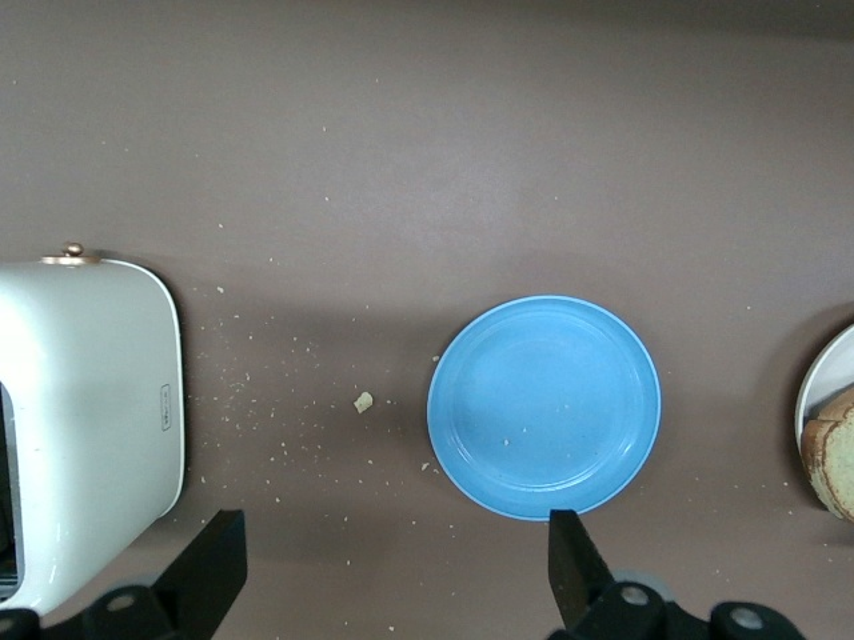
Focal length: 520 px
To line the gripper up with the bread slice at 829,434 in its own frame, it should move 34 cm to the right and 5 cm down.
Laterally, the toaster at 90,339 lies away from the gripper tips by 21 cm to the left.
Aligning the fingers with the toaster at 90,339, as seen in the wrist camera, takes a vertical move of 4 cm up.
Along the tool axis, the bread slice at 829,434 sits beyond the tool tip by 26 cm.
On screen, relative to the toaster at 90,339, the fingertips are lower.
